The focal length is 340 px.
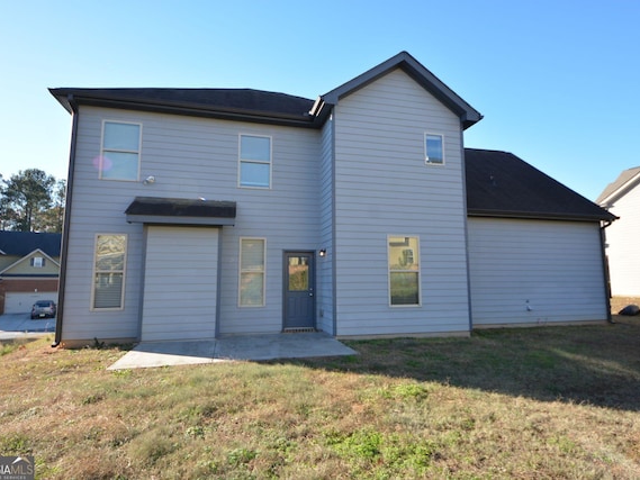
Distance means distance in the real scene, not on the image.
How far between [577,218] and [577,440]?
9762 mm

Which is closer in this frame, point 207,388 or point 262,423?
point 262,423

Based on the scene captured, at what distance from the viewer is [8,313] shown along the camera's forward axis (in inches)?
1138

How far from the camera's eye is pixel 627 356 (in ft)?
21.6

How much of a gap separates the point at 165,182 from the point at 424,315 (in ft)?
24.0

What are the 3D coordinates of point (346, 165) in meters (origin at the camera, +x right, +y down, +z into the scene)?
(0.67, -1.84, 8.33)

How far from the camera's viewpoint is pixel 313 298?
30.2 feet

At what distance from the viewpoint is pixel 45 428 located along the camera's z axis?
3462 mm

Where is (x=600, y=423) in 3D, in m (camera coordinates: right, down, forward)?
(3.05, 1.99, 3.65)

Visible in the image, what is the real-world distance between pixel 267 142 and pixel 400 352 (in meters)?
6.34

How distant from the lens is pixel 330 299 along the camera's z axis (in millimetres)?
8202

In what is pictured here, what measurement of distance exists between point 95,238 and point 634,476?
31.7ft

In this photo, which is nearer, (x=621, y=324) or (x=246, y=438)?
(x=246, y=438)

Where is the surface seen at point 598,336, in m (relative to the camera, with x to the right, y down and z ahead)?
(7.17, 2.48, 8.61)

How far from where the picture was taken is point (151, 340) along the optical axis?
7.73 meters

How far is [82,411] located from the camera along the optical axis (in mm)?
3905

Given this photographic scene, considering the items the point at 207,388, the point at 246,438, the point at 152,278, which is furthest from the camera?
the point at 152,278

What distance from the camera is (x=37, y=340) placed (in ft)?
33.7

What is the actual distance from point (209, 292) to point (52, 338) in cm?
487

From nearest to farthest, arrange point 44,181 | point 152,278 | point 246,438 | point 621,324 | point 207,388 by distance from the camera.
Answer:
1. point 246,438
2. point 207,388
3. point 152,278
4. point 621,324
5. point 44,181

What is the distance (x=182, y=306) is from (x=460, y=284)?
22.7 ft

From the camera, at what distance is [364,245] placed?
8.26 m

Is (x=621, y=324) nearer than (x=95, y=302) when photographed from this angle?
No
